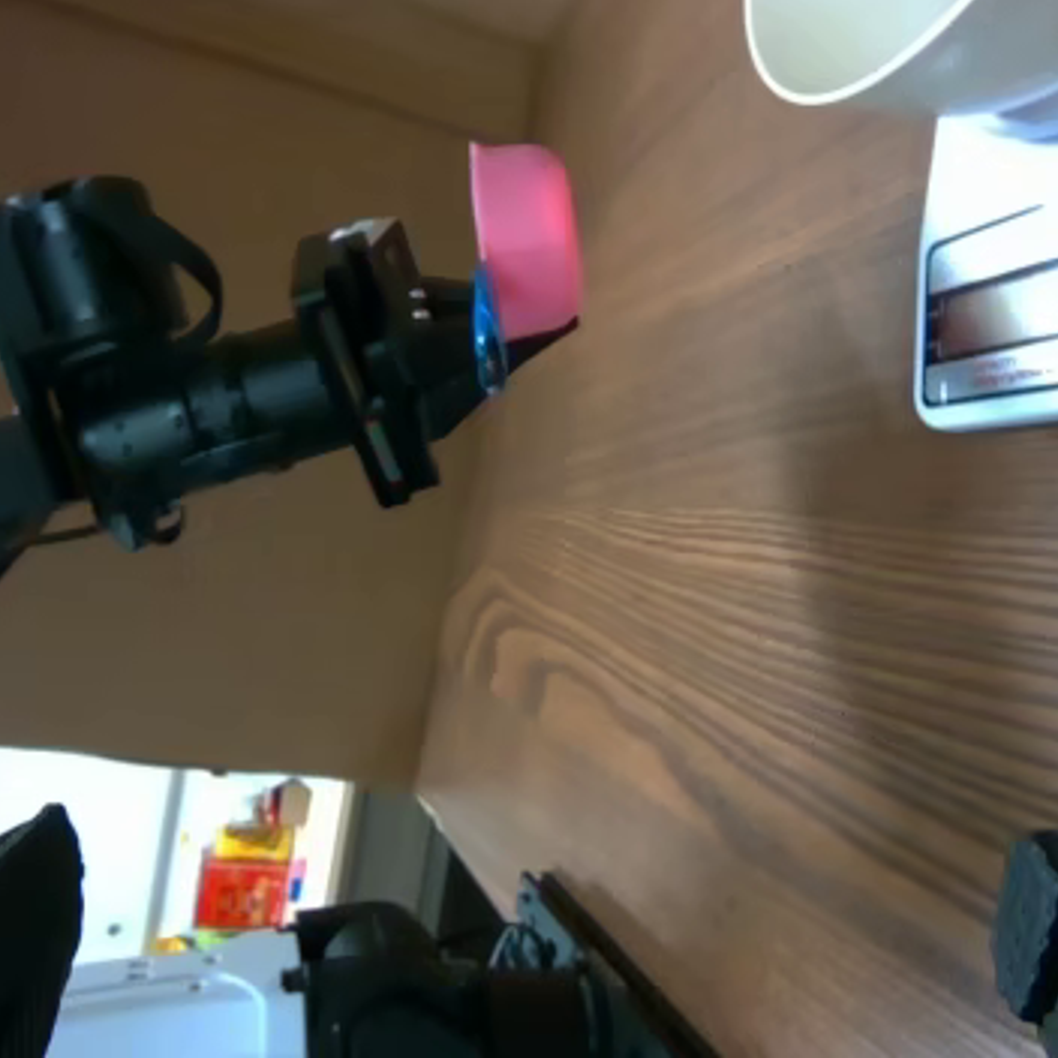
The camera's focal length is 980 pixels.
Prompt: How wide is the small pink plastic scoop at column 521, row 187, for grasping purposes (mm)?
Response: 36 millimetres or so.

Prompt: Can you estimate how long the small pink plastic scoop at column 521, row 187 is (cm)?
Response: I'd put the small pink plastic scoop at column 521, row 187 at 6.8 centimetres.

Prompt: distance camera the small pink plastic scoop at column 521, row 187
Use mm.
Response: The depth is 346 millimetres.

